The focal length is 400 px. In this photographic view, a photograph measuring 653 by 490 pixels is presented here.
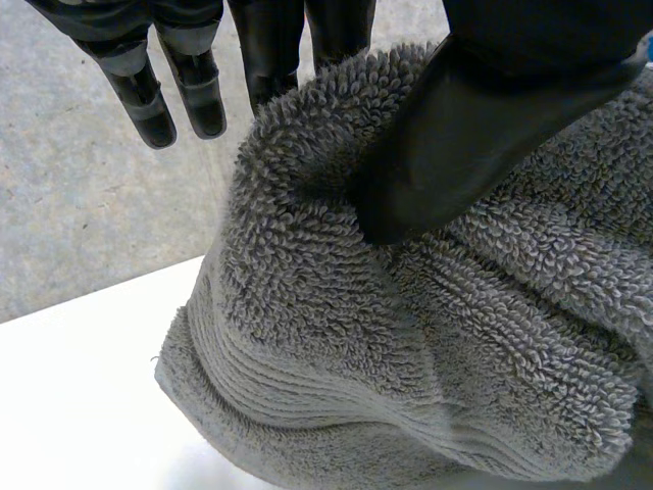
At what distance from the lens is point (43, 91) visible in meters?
0.536

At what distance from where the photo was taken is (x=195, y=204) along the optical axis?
664mm

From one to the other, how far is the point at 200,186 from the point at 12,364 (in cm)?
34.9

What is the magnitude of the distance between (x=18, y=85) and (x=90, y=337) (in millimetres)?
345

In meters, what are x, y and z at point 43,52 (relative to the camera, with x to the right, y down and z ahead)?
(-0.378, -0.260, 0.528)

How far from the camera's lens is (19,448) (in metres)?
0.340

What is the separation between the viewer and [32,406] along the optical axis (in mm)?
386

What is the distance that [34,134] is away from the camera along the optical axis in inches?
21.25

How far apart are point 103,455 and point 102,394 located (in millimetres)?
79

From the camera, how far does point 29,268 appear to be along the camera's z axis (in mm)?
566

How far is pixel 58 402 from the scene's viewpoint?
1.262 feet

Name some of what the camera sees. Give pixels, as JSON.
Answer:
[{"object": "flat hem", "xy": [266, 398]}]

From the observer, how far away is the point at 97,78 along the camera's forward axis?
562 millimetres

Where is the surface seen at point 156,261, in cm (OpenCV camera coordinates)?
(-27.8, 2.2, 65.1)

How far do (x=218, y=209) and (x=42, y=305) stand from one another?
295 mm

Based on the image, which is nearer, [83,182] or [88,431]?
[88,431]

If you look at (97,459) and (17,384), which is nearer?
(97,459)
